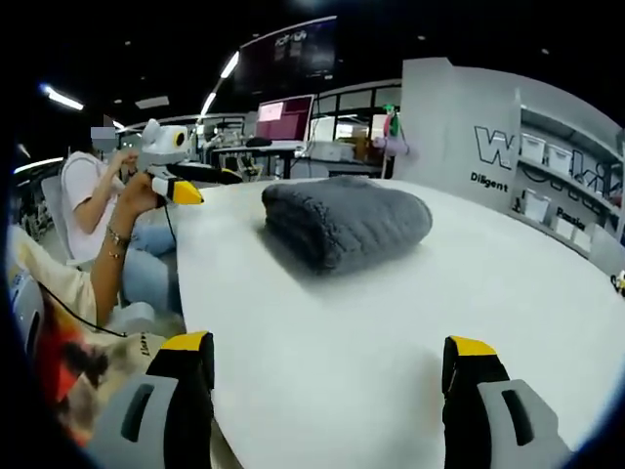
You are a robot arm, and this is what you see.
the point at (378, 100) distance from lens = 3231 mm
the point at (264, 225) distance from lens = 306 mm
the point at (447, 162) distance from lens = 2183 mm
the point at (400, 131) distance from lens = 2205 mm
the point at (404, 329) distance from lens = 137 mm
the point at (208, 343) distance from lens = 87 mm
